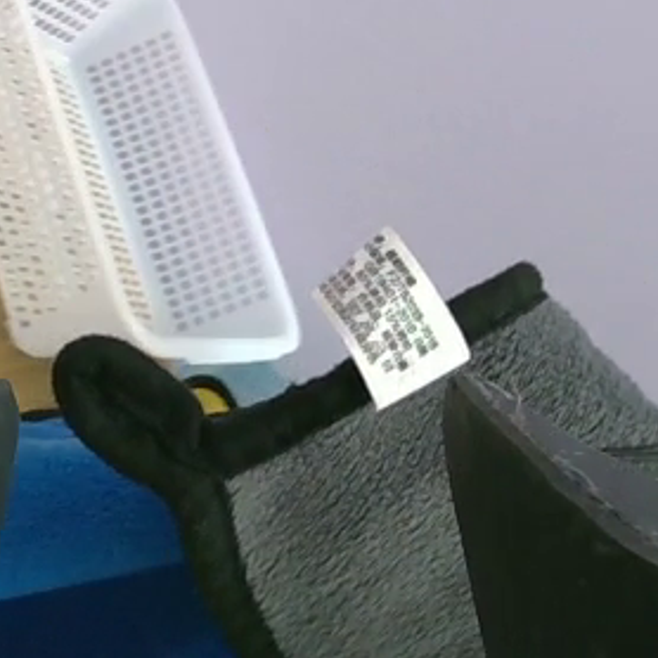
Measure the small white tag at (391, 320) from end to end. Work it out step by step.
Actual size ~ 2.7 cm
Opposite edges: (355, 256), (427, 384)
Size in pixels = sqrt((427 - 355)**2 + (384 - 256)**2) = 147 px
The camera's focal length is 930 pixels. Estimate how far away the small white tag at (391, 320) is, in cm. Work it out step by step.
Depth = focal length * actual size / size in pixels = 930 * 2.7 / 147 = 17.1 cm
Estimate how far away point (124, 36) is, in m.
0.792
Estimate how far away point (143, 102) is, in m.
0.782
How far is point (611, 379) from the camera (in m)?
0.188
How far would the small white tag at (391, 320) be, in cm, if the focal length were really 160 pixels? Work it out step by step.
Depth = focal length * actual size / size in pixels = 160 * 2.7 / 147 = 2.9 cm
